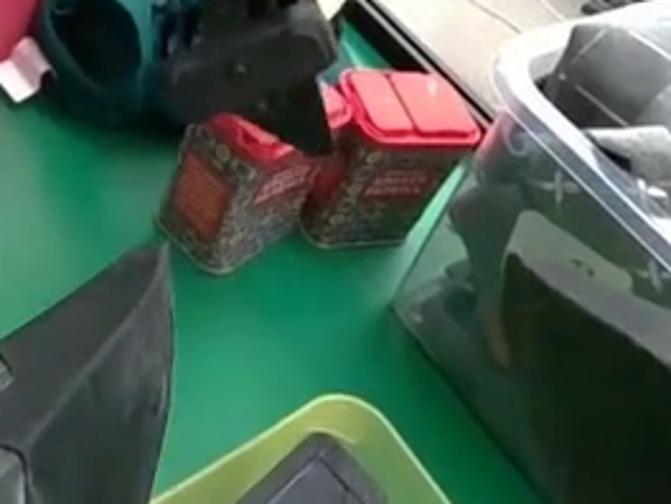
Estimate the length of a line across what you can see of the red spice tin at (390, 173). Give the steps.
True span ≈ 9.1 cm
Edges: (370, 244), (420, 73)
Apparent span = √((420 - 370)² + (244 - 73)²) = 178 px
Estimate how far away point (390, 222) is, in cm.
42.1
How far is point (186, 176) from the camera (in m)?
0.365
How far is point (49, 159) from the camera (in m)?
0.400
